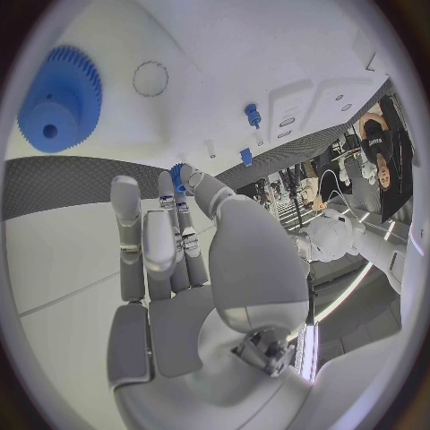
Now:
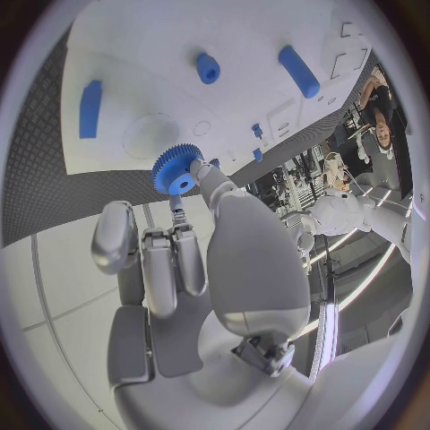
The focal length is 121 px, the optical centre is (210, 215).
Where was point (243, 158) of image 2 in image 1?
[226, 157]
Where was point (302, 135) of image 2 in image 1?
[299, 145]
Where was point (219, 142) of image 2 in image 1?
[192, 122]
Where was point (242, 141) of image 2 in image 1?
[228, 129]
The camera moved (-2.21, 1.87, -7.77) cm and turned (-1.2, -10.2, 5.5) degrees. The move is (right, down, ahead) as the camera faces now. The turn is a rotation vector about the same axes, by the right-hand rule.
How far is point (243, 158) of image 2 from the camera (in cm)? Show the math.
Match in image 1: (226, 157)
Lens distortion: too large to triangulate
Depth by eye: about 29.8 cm
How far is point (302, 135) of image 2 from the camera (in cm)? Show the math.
Match in image 1: (299, 145)
Lens distortion: too large to triangulate
Depth by eye: about 28.8 cm
